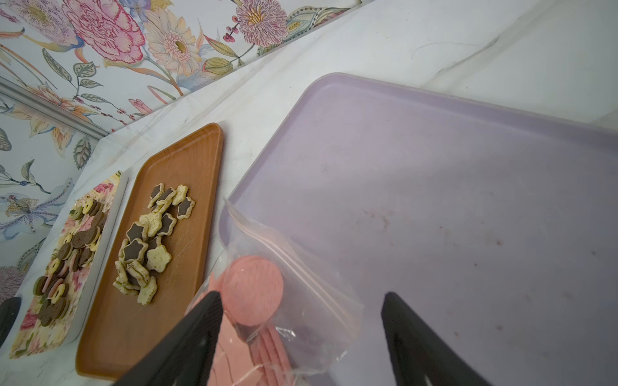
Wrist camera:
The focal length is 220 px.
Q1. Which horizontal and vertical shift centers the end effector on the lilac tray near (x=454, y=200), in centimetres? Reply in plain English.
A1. Needs 10.5 centimeters to the right and 1.1 centimeters up to point at the lilac tray near (x=454, y=200).

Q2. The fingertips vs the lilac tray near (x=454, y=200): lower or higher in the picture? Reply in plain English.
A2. The fingertips are lower in the picture.

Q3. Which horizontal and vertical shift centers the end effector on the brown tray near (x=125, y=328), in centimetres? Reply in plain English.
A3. Needs 22.4 centimeters to the left and 18.7 centimeters down to point at the brown tray near (x=125, y=328).

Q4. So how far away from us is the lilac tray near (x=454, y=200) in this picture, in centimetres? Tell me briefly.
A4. 15.1 centimeters from the camera.

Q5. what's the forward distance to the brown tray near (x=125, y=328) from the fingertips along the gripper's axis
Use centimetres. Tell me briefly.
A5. Around 10.4 centimeters to go.

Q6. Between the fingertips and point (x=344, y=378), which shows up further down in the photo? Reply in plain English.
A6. In the photo, point (x=344, y=378) appears further down.

